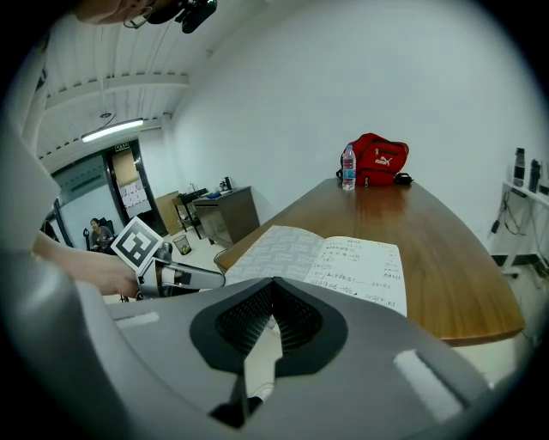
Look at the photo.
notebook pixel = (334, 259)
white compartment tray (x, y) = Not found
the spot at pixel (194, 223) depth = 2.12 meters
